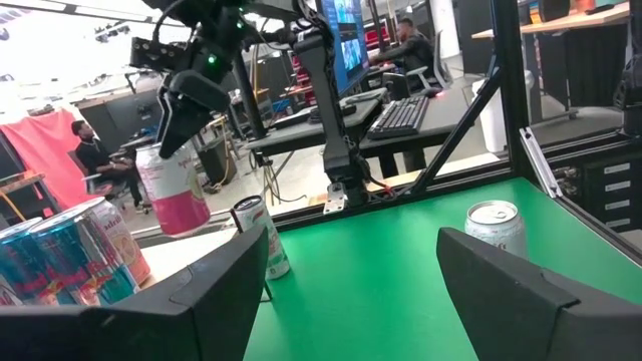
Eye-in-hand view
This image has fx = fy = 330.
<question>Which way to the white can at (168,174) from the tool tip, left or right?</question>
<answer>left</answer>
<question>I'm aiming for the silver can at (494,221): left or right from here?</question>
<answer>right</answer>
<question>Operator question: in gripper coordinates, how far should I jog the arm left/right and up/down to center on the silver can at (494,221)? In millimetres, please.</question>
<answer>183 millimeters right, 111 millimeters down</answer>
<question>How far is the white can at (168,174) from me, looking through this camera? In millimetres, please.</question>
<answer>415 millimeters</answer>
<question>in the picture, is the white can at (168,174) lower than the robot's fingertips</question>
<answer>no</answer>
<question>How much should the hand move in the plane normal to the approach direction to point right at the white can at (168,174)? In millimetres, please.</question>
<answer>211 millimeters left, 76 millimeters down</answer>
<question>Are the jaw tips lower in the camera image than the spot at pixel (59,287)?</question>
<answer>no</answer>
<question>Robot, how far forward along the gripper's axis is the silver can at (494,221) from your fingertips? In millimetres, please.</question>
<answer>236 millimeters</answer>
